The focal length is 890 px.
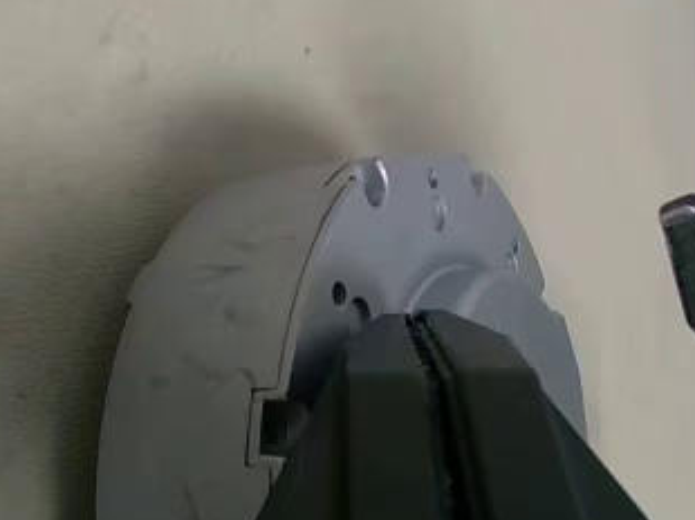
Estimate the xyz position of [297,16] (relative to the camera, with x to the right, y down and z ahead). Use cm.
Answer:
(-1.0, -4.6, 16.7)

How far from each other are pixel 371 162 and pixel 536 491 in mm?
60

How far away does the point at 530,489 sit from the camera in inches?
2.58

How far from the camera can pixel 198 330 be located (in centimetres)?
10.3

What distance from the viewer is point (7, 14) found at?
108 millimetres

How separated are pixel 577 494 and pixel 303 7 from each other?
12.6 centimetres

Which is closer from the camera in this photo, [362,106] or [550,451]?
[550,451]

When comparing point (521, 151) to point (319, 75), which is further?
point (521, 151)

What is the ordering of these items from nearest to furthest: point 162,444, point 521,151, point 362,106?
point 162,444 < point 362,106 < point 521,151

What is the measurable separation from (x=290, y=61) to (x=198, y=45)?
0.089 ft

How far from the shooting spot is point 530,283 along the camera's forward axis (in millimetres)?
156

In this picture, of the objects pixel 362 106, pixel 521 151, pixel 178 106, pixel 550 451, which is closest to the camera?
pixel 550 451

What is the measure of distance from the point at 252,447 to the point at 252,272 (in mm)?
22

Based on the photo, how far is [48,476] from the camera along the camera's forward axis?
0.107 meters

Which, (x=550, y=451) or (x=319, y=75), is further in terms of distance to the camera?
(x=319, y=75)

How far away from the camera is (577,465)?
0.070 meters

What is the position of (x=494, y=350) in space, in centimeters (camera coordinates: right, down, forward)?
(1.3, 0.8, 8.2)

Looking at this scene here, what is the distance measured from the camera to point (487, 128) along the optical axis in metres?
0.244

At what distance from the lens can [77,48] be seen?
11.8 cm

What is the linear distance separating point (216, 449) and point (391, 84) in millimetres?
122

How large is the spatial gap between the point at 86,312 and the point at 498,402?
0.063 metres

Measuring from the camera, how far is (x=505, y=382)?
0.244 ft

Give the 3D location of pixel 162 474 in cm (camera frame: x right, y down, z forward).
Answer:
(-2.0, 2.4, 9.7)
